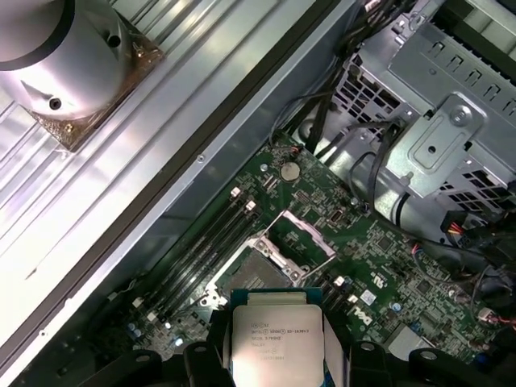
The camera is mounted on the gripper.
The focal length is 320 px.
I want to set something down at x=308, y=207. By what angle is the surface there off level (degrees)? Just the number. 3
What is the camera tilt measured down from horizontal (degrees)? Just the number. 83
